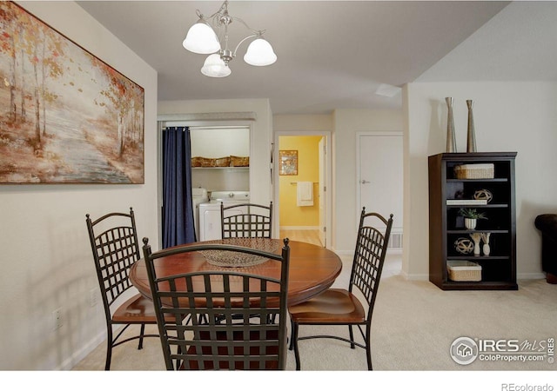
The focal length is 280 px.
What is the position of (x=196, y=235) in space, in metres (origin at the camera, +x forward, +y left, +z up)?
(3.89, 1.15, -0.56)

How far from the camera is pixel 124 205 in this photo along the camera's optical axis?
7.45 feet

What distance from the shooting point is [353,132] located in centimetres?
443

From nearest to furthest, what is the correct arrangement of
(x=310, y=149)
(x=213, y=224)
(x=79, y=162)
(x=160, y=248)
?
(x=79, y=162), (x=160, y=248), (x=213, y=224), (x=310, y=149)

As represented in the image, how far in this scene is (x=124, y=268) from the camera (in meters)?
1.69

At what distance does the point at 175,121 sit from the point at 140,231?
1802 millimetres

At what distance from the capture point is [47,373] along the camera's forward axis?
1.23 metres

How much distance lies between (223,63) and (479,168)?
2.75 m

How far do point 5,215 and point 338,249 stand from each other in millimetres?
3939

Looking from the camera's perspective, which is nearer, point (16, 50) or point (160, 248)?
point (16, 50)

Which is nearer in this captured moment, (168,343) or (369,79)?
(168,343)

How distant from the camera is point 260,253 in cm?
78

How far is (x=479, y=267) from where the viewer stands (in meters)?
2.96

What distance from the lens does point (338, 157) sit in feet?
14.6

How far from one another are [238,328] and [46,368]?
1.43 metres

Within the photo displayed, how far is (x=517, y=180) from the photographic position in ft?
10.6

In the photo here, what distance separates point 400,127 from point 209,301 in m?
4.45

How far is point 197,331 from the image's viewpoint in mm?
897

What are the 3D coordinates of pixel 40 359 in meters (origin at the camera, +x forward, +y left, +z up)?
(1.51, 1.29, -0.89)

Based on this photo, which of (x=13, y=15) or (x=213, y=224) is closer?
(x=13, y=15)

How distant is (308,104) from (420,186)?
1.90 metres

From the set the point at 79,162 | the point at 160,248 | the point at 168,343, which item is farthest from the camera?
the point at 160,248

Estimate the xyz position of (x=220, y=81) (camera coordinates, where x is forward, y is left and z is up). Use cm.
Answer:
(307, 64, 127)
